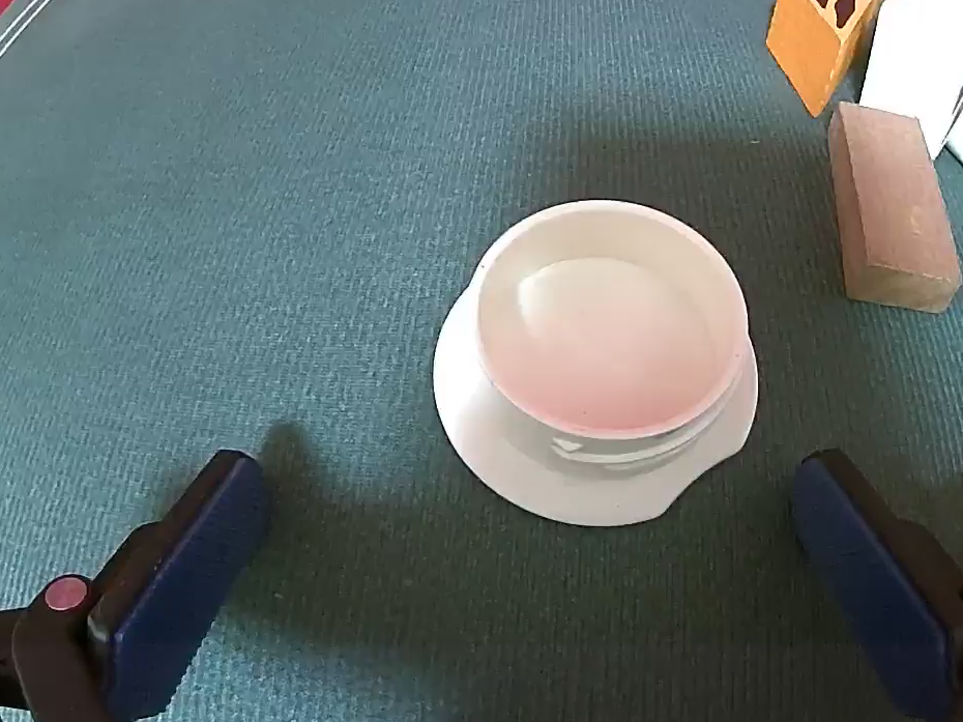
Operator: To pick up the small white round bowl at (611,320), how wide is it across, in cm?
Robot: 4.5
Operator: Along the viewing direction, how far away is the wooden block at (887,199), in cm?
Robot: 13.7
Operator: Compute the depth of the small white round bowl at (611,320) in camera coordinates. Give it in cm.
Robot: 10.7
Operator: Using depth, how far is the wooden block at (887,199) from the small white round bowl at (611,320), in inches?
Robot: 3.3
